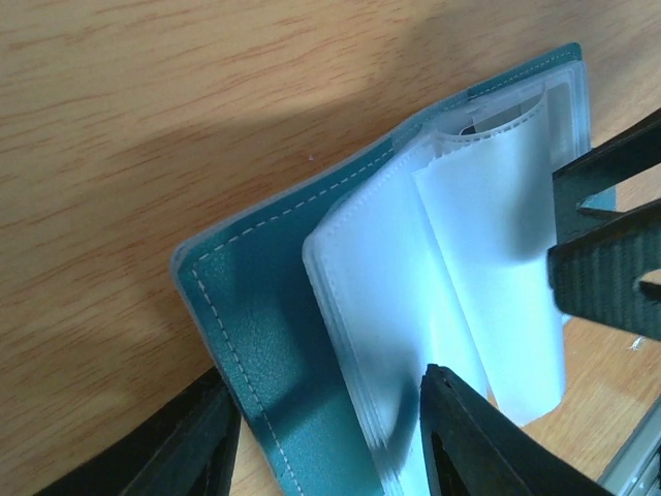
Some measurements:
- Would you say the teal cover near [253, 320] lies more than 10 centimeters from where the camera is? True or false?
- False
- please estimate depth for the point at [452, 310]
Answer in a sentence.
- I'd estimate 10.5 centimeters.
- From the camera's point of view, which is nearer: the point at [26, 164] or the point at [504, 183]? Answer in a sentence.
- Pretty sure it's the point at [26, 164].
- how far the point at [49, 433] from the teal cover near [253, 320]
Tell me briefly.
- 4.6 centimeters
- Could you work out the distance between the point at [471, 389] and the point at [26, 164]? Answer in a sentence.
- It comes to 9.1 centimeters.
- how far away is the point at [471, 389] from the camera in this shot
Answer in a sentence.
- The point at [471, 389] sits about 8.0 centimeters away.
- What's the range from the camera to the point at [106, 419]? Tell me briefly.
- 8.3 centimeters.
